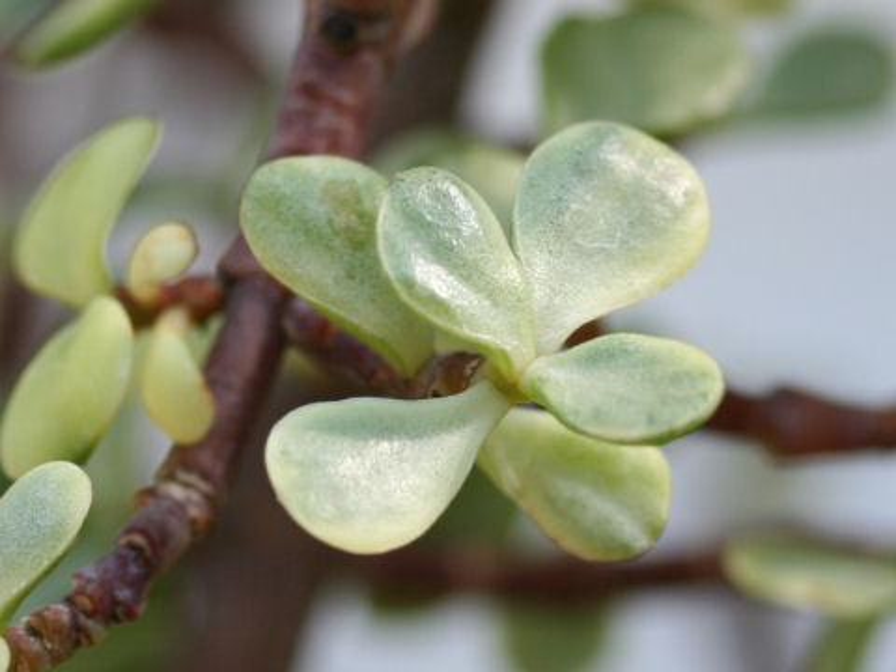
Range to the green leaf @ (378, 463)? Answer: 12.8 cm.
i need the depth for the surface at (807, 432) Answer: 18.1 cm.
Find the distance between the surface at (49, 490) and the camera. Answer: 12.7 cm.
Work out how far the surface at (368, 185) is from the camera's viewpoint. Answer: 13.8 cm.
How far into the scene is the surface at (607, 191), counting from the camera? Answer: 13.6 cm.
